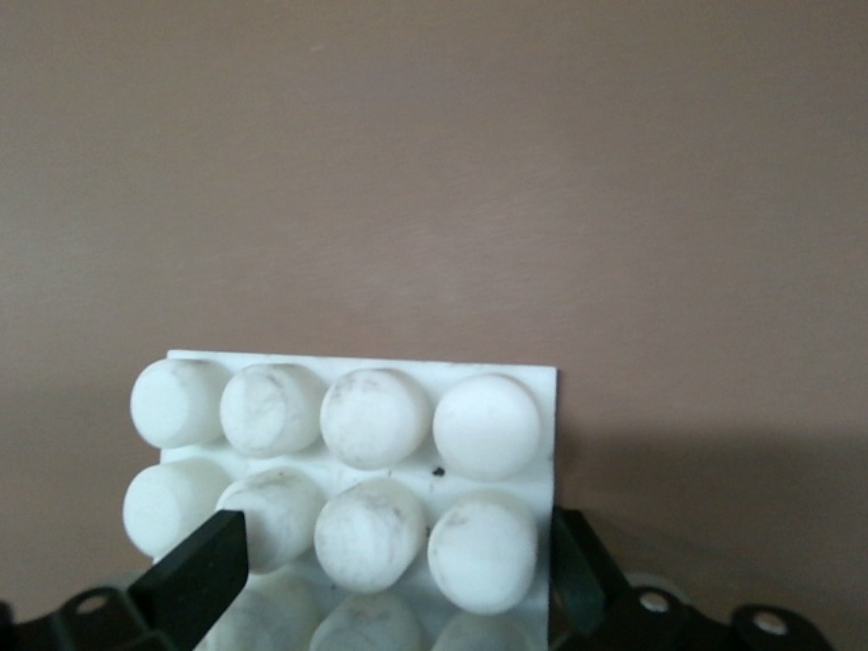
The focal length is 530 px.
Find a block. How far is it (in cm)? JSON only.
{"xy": [389, 482], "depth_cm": 15.0}
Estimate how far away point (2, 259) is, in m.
0.212
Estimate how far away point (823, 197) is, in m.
0.136
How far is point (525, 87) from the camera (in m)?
0.159
